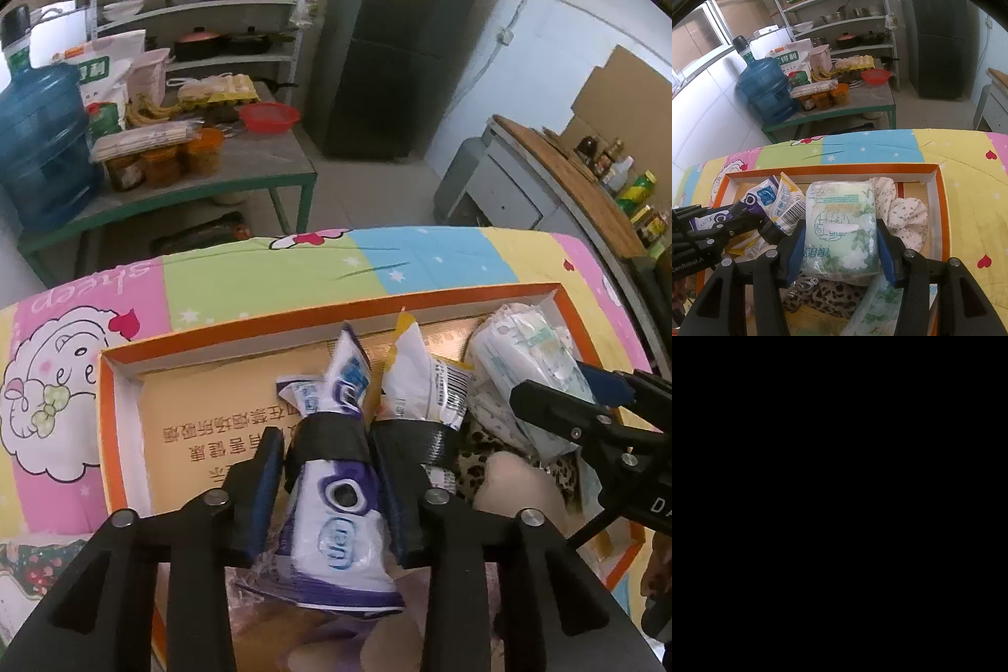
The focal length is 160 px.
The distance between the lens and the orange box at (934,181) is 13 centimeters.
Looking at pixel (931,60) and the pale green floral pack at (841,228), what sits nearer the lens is the pale green floral pack at (841,228).
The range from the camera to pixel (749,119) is 81 centimeters.
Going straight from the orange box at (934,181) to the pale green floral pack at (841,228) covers 10 centimeters.
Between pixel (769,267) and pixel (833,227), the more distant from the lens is pixel (833,227).
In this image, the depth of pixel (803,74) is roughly 95 centimeters.
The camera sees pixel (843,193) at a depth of 12 centimeters.
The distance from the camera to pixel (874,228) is 10 centimeters.
